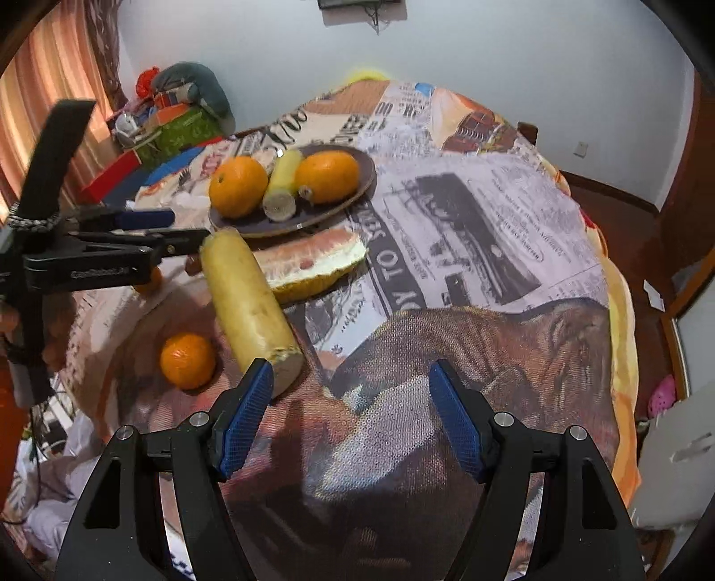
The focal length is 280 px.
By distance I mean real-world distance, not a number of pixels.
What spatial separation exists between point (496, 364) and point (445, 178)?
214 mm

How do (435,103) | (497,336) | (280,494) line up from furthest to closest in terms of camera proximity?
(435,103), (497,336), (280,494)

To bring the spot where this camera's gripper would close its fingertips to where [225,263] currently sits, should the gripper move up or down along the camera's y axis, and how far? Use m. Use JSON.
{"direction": "up", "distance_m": 0.057}

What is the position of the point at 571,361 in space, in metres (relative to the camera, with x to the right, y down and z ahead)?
(0.161, 0.047, 0.148)

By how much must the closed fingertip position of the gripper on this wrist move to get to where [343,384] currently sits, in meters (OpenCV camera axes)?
(-0.004, 0.012, 0.019)

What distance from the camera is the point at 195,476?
1.94 inches

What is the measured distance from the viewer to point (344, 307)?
184 mm

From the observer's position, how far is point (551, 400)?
5.37 inches

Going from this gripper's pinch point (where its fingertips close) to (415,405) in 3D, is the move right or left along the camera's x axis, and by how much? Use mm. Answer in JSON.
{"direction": "right", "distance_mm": 35}

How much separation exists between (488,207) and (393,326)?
0.602 feet

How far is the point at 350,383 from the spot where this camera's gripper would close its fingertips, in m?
0.022

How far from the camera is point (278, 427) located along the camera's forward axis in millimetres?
132

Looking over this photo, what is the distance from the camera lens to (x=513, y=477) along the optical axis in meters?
0.048

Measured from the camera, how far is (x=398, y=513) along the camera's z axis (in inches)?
4.00

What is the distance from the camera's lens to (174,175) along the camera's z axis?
0.418 meters

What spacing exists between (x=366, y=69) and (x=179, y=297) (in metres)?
1.465

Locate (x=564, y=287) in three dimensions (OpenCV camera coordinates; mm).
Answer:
(185, -8, 186)

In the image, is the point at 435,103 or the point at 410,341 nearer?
the point at 410,341

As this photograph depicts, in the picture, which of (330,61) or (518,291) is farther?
(330,61)

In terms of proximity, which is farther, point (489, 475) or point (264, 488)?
point (264, 488)

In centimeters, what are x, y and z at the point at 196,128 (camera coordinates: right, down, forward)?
(-92.2, -101.2, 125.5)

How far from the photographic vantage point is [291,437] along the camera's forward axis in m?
0.128

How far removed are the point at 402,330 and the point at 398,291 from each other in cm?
3.1

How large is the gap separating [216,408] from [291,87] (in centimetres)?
168.2

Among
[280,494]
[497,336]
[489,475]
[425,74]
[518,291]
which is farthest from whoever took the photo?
[425,74]

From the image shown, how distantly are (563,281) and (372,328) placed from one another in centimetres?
17.8

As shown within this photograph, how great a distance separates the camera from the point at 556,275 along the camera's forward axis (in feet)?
0.637
